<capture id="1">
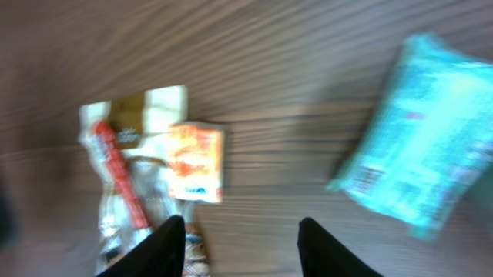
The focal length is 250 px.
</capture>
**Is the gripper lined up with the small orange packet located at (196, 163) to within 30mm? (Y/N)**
N.

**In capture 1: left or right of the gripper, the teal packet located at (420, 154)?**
Right.

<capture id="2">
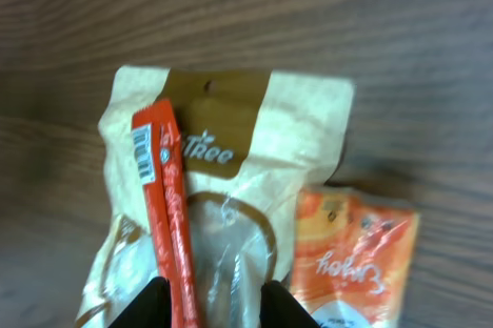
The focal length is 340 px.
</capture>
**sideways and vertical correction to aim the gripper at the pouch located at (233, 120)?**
Right by 7mm and up by 19mm.

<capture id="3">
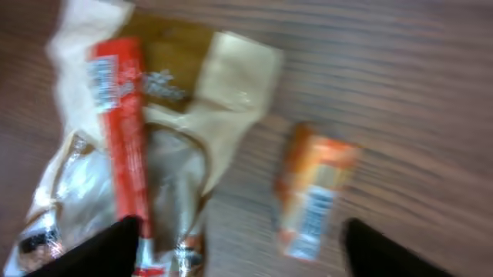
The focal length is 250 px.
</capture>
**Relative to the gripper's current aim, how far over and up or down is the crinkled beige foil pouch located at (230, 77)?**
Left by 10mm and up by 39mm.

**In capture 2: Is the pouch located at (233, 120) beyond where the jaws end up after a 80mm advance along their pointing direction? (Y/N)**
Y.

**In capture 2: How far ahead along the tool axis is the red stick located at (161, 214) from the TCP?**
82mm.

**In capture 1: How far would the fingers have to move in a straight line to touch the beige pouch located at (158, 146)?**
188mm.

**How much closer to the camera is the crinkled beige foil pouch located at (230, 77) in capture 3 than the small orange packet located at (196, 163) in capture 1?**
67mm.

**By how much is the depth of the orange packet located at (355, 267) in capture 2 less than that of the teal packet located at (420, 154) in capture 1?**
25mm.

